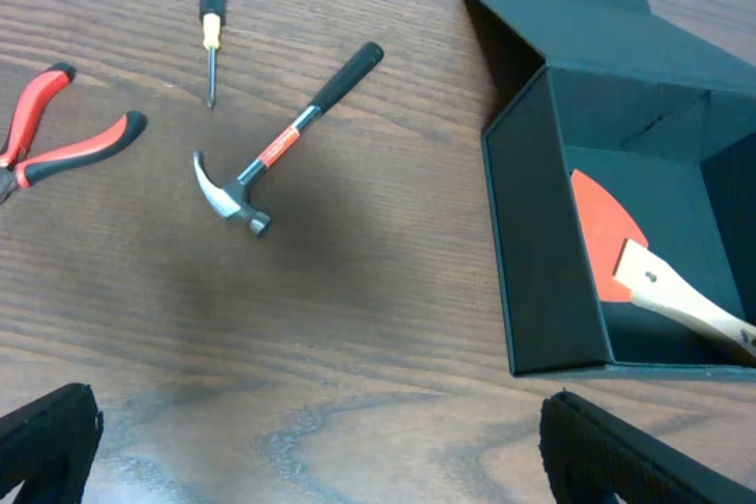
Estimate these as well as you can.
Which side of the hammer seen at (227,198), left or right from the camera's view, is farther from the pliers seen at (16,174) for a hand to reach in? right
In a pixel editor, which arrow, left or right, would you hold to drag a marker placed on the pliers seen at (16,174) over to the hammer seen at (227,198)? right
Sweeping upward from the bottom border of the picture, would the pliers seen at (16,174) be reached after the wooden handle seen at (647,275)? yes
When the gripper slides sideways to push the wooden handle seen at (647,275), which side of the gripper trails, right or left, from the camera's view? left
